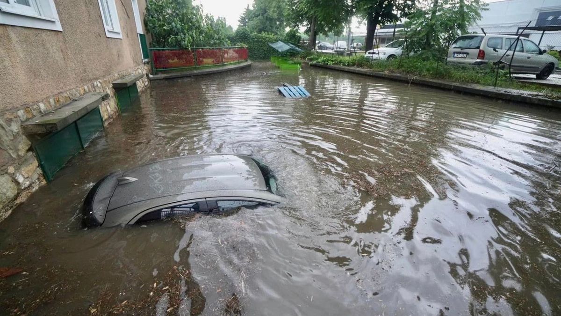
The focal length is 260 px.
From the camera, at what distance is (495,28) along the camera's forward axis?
88.5ft

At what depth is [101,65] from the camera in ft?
21.0

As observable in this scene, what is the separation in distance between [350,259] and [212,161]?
72.0 inches

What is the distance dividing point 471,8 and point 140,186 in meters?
15.0

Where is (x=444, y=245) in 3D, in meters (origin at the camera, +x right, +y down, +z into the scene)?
(1.69, 0.89, 2.65)

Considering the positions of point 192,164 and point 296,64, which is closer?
point 192,164

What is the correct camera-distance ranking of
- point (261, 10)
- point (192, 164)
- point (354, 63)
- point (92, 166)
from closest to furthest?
1. point (192, 164)
2. point (92, 166)
3. point (354, 63)
4. point (261, 10)

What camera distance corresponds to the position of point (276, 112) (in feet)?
24.5

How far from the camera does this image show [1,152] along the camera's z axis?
2.97 metres

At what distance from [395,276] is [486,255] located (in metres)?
1.04

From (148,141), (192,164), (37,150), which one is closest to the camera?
(192,164)

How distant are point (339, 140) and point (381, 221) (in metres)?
2.65

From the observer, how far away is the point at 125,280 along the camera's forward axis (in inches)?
87.0

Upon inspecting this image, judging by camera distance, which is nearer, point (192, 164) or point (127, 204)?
point (127, 204)

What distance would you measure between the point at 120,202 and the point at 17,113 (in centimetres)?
228

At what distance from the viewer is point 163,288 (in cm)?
215

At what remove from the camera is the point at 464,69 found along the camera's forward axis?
11039 mm

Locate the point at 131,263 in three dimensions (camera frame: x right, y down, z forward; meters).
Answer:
(-1.37, 0.97, 2.37)

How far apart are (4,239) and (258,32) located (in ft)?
146

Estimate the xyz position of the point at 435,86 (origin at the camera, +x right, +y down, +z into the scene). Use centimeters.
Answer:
(665, -307, 1107)

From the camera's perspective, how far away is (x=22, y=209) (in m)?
3.06

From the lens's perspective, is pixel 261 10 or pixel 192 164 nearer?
pixel 192 164

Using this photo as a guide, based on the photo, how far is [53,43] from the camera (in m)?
4.30
